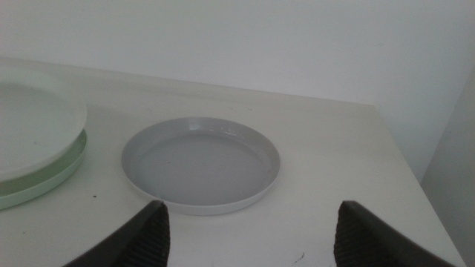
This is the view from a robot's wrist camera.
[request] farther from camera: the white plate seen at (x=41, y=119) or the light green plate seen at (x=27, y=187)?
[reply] The white plate
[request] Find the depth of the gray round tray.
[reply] About 41.1 centimetres
